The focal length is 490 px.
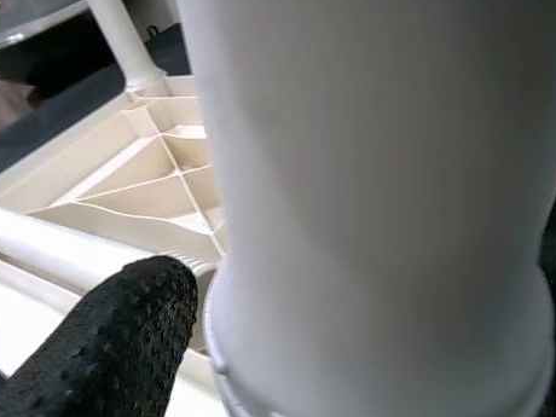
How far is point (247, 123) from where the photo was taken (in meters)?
0.060

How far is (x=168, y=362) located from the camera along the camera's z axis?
3.19 inches

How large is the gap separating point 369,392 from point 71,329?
42 millimetres

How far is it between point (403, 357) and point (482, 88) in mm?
32

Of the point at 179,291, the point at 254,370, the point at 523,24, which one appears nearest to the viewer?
the point at 523,24

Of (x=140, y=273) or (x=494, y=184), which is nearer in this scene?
(x=494, y=184)

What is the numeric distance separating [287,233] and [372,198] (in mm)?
13

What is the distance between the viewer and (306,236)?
0.062 m

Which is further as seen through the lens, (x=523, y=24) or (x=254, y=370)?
(x=254, y=370)

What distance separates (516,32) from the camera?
46 mm

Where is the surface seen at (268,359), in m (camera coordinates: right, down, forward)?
(-0.001, 0.020, 0.064)

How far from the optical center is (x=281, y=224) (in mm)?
63

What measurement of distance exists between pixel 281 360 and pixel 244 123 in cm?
3.0

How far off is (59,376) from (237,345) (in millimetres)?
23

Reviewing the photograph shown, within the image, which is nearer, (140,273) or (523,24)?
(523,24)

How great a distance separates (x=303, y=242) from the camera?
62 millimetres

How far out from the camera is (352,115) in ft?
0.171

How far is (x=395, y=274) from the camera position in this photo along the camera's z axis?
0.059 meters

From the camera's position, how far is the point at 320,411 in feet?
0.196

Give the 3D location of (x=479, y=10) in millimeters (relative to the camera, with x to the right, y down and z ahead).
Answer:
(19, -18, 45)

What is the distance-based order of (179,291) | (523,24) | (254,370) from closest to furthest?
(523,24) < (254,370) < (179,291)

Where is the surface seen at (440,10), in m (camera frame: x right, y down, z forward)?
(0.015, -0.018, 0.045)
